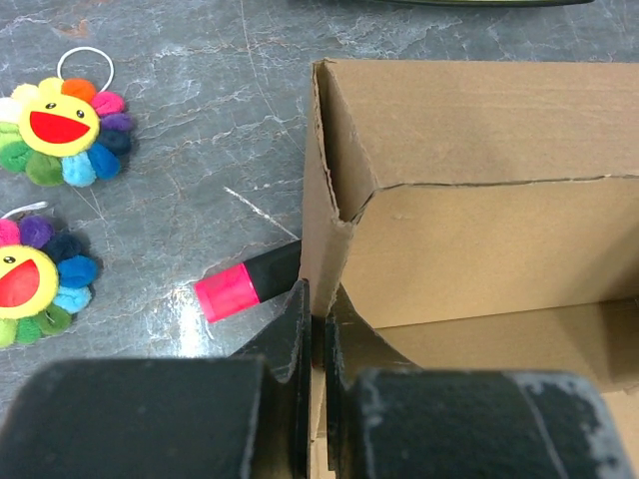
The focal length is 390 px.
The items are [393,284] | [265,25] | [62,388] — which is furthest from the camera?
[265,25]

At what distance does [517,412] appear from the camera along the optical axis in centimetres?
3.2

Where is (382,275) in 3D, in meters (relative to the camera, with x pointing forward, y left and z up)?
(0.208, -0.031, -0.019)

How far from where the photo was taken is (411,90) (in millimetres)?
124

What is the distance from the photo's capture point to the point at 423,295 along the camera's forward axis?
227 millimetres

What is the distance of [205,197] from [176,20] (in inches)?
4.68

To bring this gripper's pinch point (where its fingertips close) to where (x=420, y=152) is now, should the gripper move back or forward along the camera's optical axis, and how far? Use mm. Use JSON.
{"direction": "back", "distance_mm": 46}

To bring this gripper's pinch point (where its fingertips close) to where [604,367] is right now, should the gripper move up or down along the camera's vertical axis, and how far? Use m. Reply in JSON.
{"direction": "down", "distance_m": 0.062}

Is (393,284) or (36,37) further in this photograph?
(36,37)

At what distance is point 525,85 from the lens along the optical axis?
134 mm

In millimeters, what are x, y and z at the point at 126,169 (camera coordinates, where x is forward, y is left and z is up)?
(242, 124, 45)

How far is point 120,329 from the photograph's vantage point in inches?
9.21

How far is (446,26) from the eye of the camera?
0.286 meters

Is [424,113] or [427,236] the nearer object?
[424,113]

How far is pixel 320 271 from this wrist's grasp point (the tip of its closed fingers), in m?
0.045

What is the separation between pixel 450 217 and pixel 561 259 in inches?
3.52

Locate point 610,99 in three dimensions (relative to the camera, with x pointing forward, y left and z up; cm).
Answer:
(13.2, -9.7, 4.8)

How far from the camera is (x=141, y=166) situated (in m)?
0.243

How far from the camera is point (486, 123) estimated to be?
0.116 metres

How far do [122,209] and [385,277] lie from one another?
0.165m

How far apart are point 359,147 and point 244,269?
5.92 inches

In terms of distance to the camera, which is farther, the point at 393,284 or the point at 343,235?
the point at 393,284

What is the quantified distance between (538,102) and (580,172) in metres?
0.036

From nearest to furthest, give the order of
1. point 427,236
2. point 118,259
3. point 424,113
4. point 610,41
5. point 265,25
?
point 424,113
point 427,236
point 118,259
point 265,25
point 610,41

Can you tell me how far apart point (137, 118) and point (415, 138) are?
20.5 centimetres

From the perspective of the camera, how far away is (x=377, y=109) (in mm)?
115

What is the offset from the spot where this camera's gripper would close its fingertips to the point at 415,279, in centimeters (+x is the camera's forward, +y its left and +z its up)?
(6.6, -5.1, -0.3)
